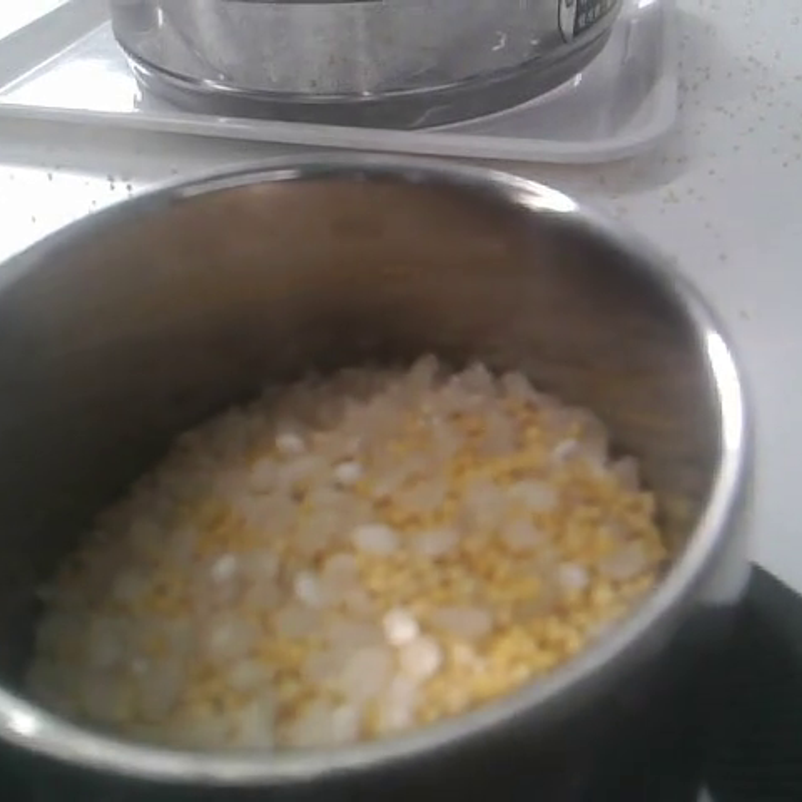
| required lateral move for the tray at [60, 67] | left |
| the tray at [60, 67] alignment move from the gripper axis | 0.127 m to the left, 0.067 m up |
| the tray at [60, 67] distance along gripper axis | 0.261 m |
